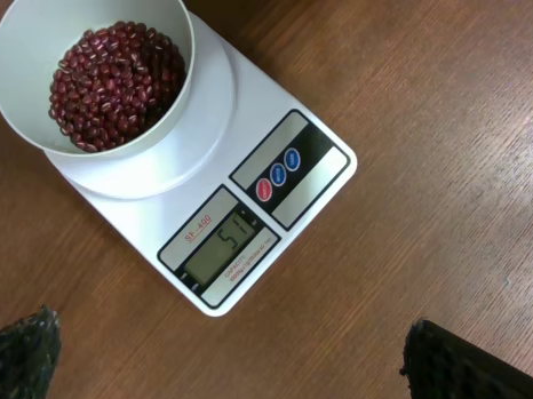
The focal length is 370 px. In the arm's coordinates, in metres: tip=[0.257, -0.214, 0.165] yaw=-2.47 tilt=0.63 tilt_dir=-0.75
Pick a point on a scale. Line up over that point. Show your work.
Scale: pixel (211, 200)
Where the gripper would land: (262, 294)
Offset right in the image ≈ -0.035 m
Offset up in the image ≈ 0.064 m
Image right, in the arm's axes = (cos(yaw), sin(yaw)) = (cos(-2.47), sin(-2.47)) = (-0.783, -0.622)
Image up, in the arm's axes = (-sin(yaw), cos(yaw)) = (0.622, -0.783)
Move = offset right * image right + offset up * image up = -0.035 * (-0.783, -0.622) + 0.064 * (0.622, -0.783) = (0.067, -0.028) m
Goal = tip + move = (0.257, -0.214) + (0.067, -0.028) = (0.324, -0.242) m
Length of the move = sqrt(0.067^2 + (-0.028)^2) = 0.073 m
Lined up already (within 0.02 m)? 0.073 >= 0.02, so no
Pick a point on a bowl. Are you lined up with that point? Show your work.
Bowl: pixel (44, 24)
Where the gripper would land: (262, 294)
Offset right in the image ≈ -0.128 m
Offset up in the image ≈ 0.160 m
Image right, in the arm's axes = (cos(yaw), sin(yaw)) = (cos(-2.47), sin(-2.47)) = (-0.783, -0.622)
Image up, in the arm's axes = (-sin(yaw), cos(yaw)) = (0.622, -0.783)
Move = offset right * image right + offset up * image up = -0.128 * (-0.783, -0.622) + 0.160 * (0.622, -0.783) = (0.200, -0.046) m
Goal = tip + move = (0.257, -0.214) + (0.200, -0.046) = (0.457, -0.260) m
Length of the move = sqrt(0.200^2 + (-0.046)^2) = 0.205 m
Lined up (within 0.02 m)? 0.205 >= 0.02, so no
